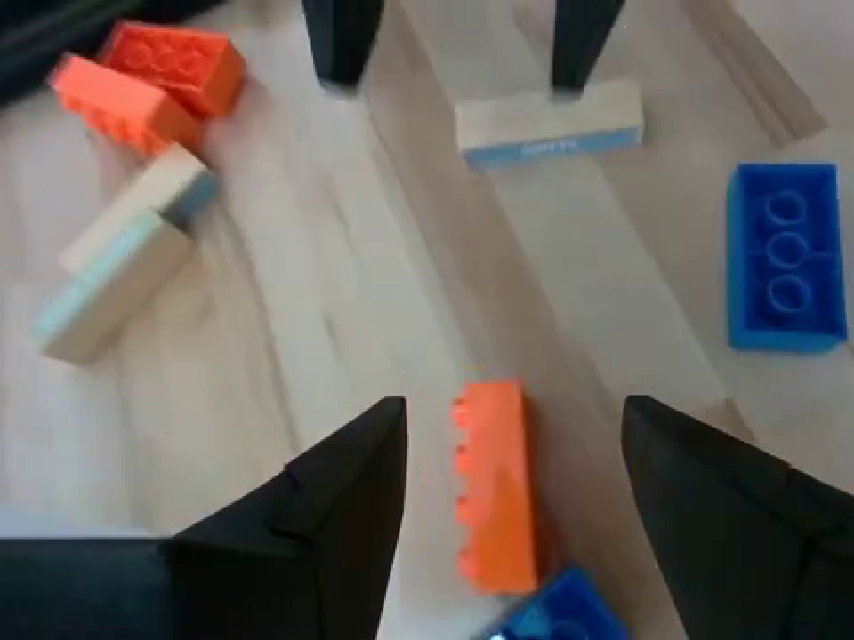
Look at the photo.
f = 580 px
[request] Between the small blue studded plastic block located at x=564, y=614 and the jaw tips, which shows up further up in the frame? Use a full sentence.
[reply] In the frame, the jaw tips appear further up.
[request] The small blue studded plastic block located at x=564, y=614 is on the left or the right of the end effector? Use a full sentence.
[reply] To reach the small blue studded plastic block located at x=564, y=614, the hand has to go right.
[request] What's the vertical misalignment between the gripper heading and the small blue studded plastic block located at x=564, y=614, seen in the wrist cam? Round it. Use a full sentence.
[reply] The vertical component of the small blue studded plastic block located at x=564, y=614's offset from the gripper axis, in the wrist image, is 3 inches down.
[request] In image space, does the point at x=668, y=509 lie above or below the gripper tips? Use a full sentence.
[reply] The point at x=668, y=509 appears below the gripper tips in the image.
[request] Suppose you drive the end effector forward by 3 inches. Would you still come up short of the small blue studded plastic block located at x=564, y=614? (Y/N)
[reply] N.
